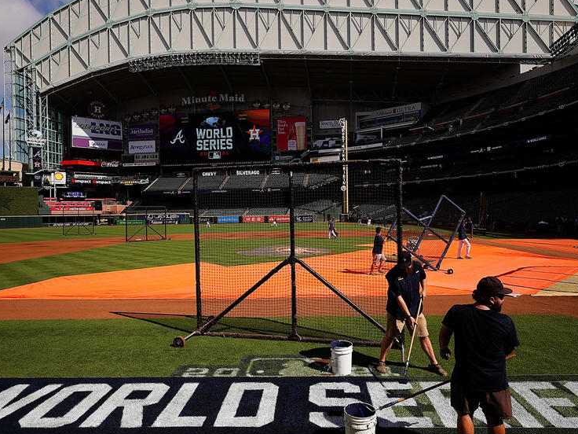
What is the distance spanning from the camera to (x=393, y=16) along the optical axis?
2190 inches

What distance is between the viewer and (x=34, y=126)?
67.9 m

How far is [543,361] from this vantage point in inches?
240

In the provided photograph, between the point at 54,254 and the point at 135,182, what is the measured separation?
1891 inches

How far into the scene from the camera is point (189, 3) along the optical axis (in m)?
58.0

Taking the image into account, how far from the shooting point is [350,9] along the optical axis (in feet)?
184

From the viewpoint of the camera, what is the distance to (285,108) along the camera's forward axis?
65336 millimetres

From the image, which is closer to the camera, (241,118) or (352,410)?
(352,410)

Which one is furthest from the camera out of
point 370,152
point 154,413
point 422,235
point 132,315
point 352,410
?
point 370,152

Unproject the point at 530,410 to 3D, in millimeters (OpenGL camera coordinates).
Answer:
(3143, -2512, -4635)

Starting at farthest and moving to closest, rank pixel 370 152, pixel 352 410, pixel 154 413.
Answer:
pixel 370 152, pixel 154 413, pixel 352 410

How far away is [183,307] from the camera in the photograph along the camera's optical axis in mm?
10354

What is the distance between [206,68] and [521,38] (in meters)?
48.9

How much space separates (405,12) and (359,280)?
5616 centimetres

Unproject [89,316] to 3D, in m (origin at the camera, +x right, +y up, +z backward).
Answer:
(-5.07, -2.53, -9.50)

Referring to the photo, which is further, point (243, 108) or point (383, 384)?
point (243, 108)

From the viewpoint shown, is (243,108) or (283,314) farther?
(243,108)

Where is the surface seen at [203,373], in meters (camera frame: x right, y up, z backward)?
(-1.38, -2.56, -6.01)

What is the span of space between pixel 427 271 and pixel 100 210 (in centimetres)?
6209

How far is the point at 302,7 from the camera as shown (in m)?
56.5

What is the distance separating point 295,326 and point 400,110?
5953 cm

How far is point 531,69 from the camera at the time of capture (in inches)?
2022

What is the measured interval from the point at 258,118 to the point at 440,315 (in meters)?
59.5
